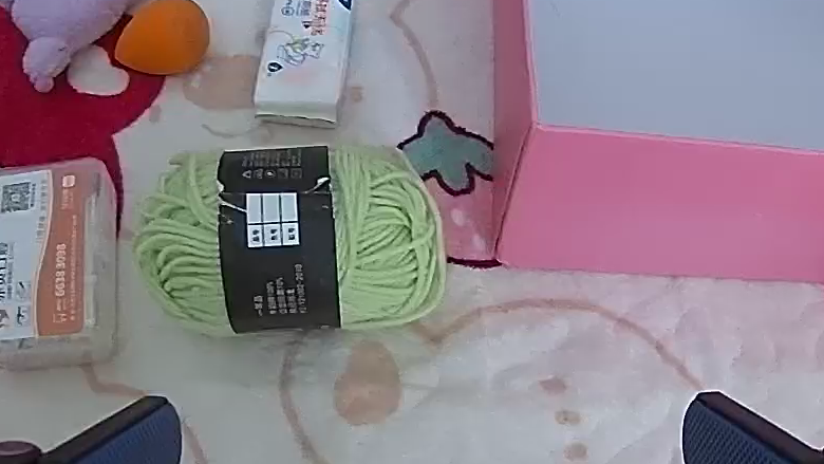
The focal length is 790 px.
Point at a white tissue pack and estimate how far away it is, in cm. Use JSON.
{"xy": [307, 52], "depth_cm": 38.3}
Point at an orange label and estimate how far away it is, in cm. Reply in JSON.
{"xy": [49, 263], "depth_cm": 31.0}
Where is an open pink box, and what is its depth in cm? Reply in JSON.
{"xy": [786, 208], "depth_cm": 29.0}
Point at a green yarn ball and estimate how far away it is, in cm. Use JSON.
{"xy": [289, 240], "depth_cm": 28.2}
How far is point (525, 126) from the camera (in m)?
0.263
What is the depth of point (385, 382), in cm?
32.3
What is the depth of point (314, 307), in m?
0.293
